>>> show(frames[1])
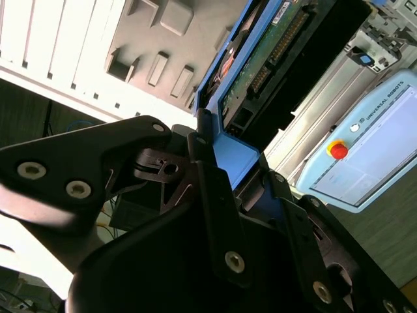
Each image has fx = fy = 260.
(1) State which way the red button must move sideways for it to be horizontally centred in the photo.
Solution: left
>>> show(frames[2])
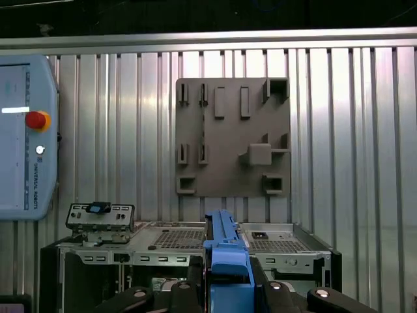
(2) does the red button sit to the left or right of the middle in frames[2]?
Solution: left
